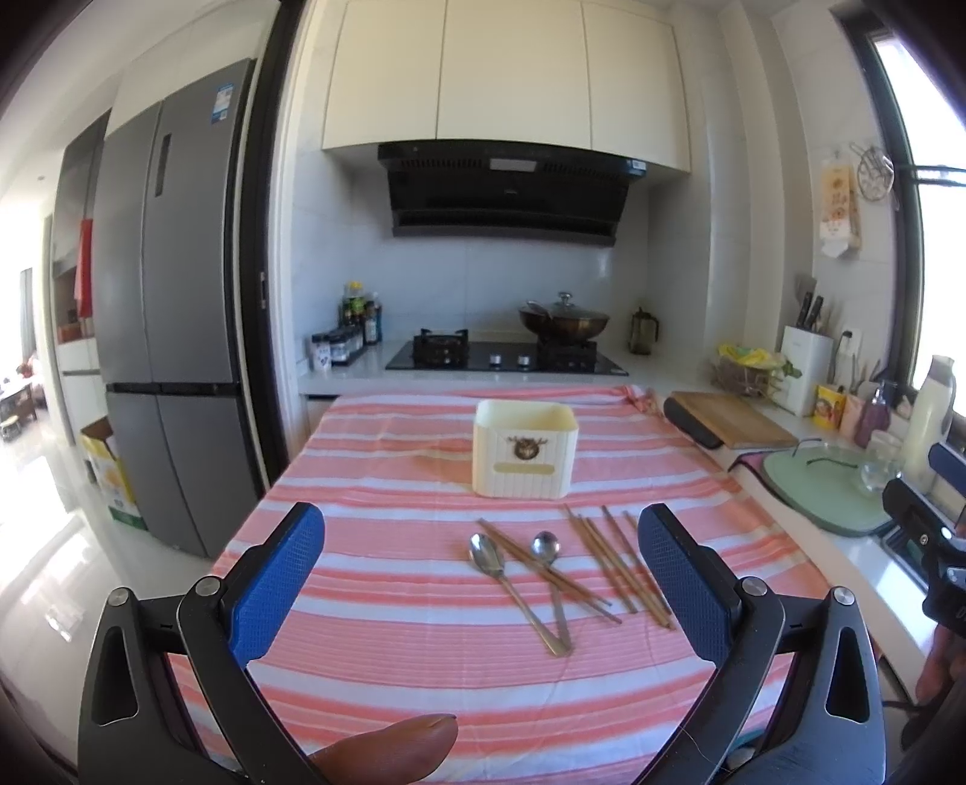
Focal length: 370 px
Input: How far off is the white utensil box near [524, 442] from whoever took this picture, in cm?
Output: About 55.1 cm.
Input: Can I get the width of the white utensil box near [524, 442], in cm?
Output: The white utensil box near [524, 442]: about 15.8 cm.
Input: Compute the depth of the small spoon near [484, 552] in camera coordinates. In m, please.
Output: Around 0.443 m.
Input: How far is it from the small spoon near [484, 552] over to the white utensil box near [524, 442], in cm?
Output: Roughly 17.8 cm in a straight line.
